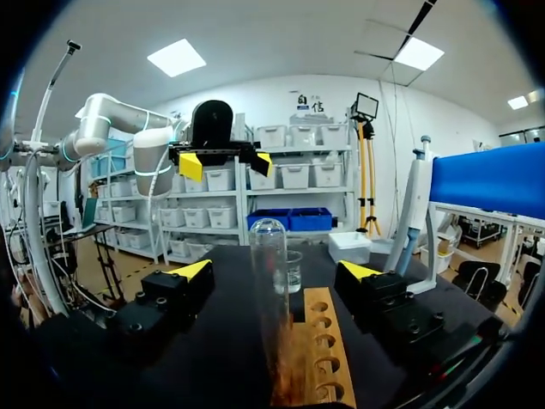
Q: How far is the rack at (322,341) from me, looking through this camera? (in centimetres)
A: 13.6 centimetres
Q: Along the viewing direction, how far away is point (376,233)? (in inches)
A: 84.2 inches
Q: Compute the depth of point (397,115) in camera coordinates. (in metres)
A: 2.004 metres
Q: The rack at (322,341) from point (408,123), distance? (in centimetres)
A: 308.3 centimetres
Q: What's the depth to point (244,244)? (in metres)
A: 1.897 metres
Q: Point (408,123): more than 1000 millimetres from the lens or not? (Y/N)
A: Y
